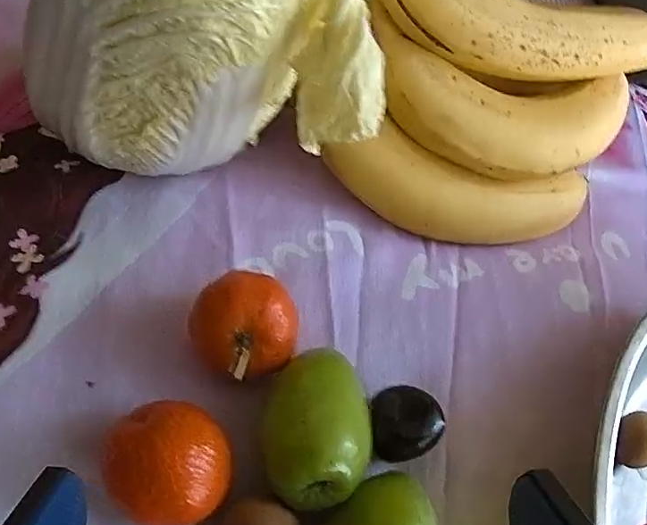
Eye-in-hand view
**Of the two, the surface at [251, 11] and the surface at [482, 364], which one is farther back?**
the surface at [482, 364]

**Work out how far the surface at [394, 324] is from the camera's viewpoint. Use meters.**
0.218 metres

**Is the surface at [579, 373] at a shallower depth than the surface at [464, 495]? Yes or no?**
no

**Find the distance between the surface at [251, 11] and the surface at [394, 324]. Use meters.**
0.131 metres

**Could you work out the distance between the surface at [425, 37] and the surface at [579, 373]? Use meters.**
0.158 metres

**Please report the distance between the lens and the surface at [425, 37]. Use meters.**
0.202 metres

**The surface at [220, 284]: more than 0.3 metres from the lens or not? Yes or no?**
no

